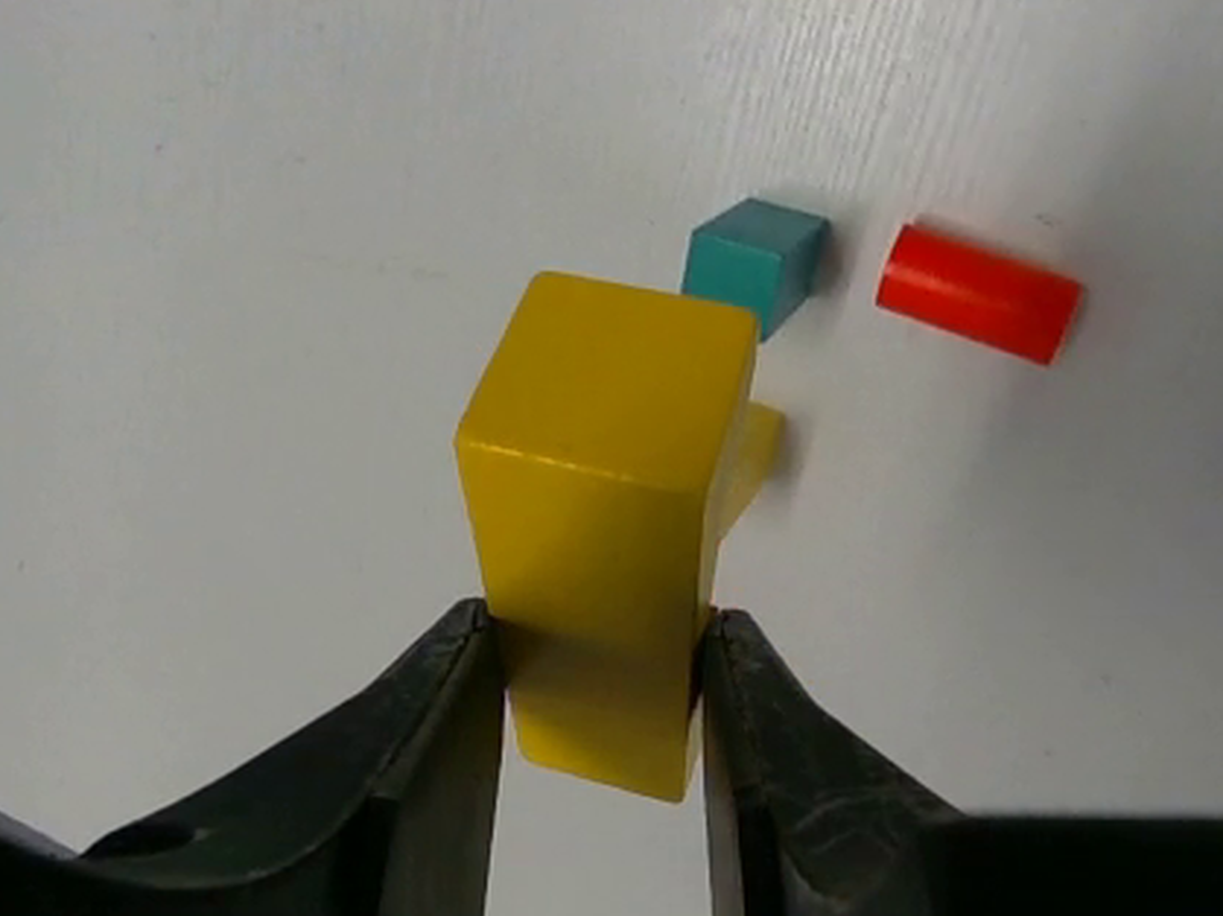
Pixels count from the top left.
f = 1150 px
Q: Starting above the yellow block @ 602,479, does the gripper need to move left in the image to reach the red block @ 976,293?
A: No
Q: Suppose a laser rangefinder on the camera measures both. Which reflection returns later, the yellow block @ 602,479 or the teal cube @ 754,261?
A: The teal cube
Q: Ignoring the half of the frame that the red block @ 976,293 is missing from, which half remains to look at, left or right?
A: Right
Q: Would it be incorrect to say the teal cube @ 754,261 sits farther from the lens than the yellow block @ 602,479?
A: No
Q: With y measured upward from the image's bottom edge, is the y of the teal cube @ 754,261 greater than the y of the yellow block @ 602,479?
A: Yes
